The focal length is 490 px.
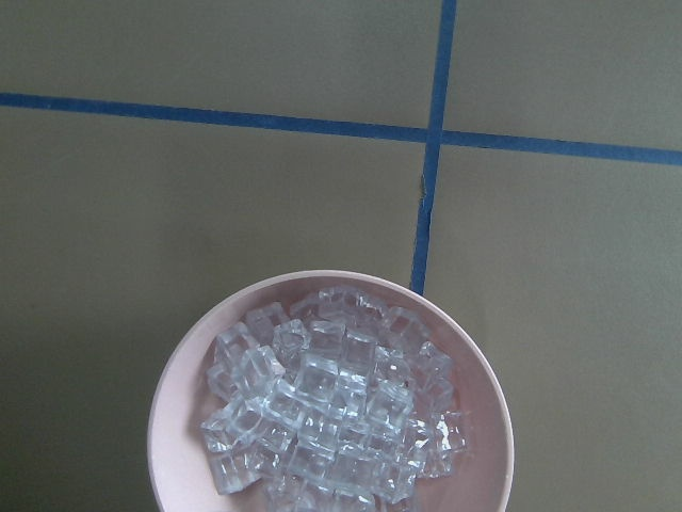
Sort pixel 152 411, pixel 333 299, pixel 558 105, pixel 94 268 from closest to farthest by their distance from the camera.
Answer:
pixel 152 411, pixel 333 299, pixel 558 105, pixel 94 268

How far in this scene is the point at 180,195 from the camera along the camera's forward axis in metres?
0.370

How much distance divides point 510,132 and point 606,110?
0.068 metres

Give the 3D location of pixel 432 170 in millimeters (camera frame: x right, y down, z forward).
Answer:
(65, -61, 357)

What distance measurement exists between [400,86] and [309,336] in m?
0.189

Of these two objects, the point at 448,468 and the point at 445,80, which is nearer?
the point at 448,468

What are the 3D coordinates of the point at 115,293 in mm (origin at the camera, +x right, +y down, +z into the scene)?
(-173, 30, 377)

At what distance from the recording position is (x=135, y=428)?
0.380 metres

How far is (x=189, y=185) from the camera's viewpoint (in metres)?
0.369

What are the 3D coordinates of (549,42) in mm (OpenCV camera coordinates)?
(146, -150, 347)

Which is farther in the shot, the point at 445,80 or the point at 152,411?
the point at 445,80

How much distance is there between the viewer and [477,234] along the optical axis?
0.356 metres

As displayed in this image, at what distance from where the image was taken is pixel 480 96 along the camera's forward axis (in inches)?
13.85

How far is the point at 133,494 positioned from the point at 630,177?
43.9 cm

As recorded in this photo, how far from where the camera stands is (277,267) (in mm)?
367

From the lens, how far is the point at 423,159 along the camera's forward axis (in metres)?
0.357

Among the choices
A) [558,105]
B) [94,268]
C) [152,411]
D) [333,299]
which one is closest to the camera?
[152,411]

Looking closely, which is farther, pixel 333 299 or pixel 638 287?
pixel 638 287

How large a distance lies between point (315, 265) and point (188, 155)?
0.414 ft

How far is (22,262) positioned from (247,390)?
21.8cm

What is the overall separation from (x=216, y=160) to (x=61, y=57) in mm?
143

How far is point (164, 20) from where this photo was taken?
1.199 ft

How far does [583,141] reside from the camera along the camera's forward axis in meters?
0.349
